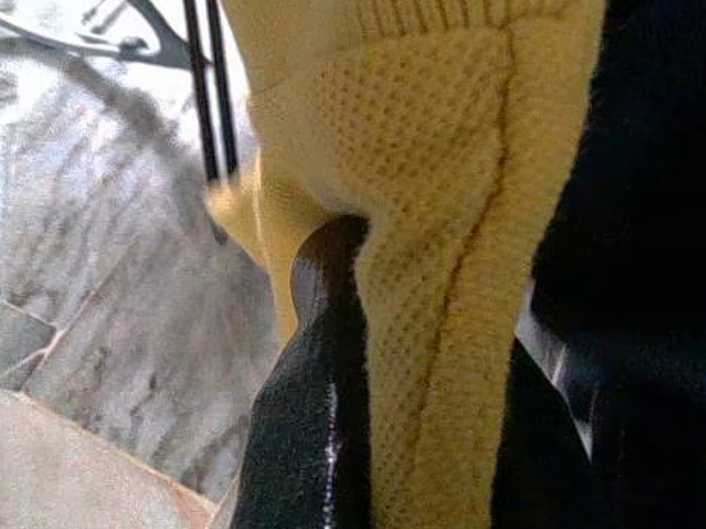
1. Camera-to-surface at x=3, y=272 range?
I'd estimate 82.4 cm.
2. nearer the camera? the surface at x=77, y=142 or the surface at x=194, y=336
I'd say the surface at x=194, y=336.
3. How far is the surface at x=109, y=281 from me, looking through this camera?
The camera is 82.0 cm from the surface at x=109, y=281.
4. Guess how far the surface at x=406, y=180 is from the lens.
I'd estimate 5.8 cm.
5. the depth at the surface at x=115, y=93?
Approximately 95.9 cm.
